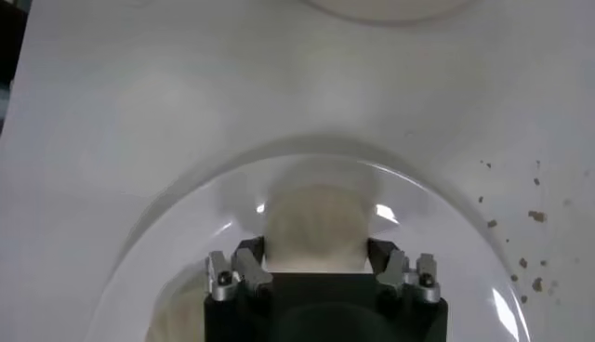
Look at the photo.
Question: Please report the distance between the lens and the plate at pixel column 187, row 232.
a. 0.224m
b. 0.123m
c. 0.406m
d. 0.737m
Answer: a

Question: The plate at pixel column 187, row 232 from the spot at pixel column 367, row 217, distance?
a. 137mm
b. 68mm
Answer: a

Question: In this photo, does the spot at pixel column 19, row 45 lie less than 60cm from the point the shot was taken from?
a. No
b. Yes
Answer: b

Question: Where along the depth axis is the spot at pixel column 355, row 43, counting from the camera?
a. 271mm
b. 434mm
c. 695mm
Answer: a

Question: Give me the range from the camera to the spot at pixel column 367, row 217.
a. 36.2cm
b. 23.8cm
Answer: b

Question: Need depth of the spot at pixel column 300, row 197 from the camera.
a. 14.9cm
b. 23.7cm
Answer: b

